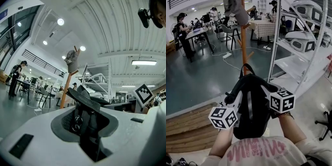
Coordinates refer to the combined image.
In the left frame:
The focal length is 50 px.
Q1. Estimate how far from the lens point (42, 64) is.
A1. about 4.03 m

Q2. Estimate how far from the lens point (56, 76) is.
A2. about 5.28 m

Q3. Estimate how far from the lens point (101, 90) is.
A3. about 1.64 m

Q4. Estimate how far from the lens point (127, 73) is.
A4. about 2.44 m

